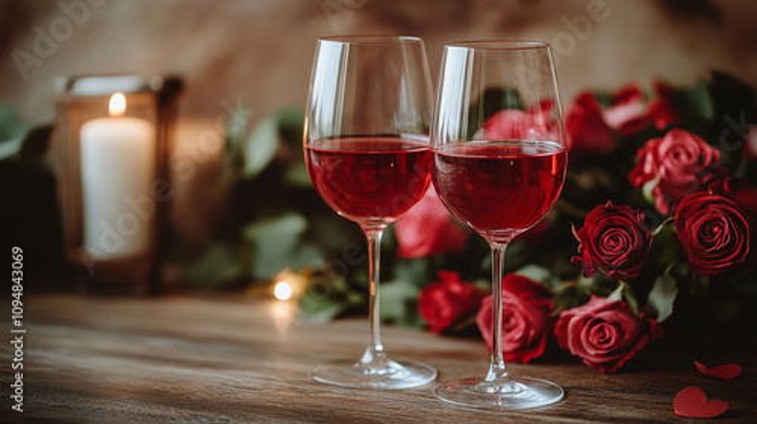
front-most of the lit candle at (117, 183), the wine glass at (498, 177) - the wine glass
distance camera to the candle lantern at (114, 177) - 44.0 in
measured distance the wine glass stem at (497, 315) to the lit candle at (117, 183) - 15.5 in
depth to the wine glass stem at (497, 315) - 34.1 in
distance camera to the red wine at (500, 182) - 32.2 in
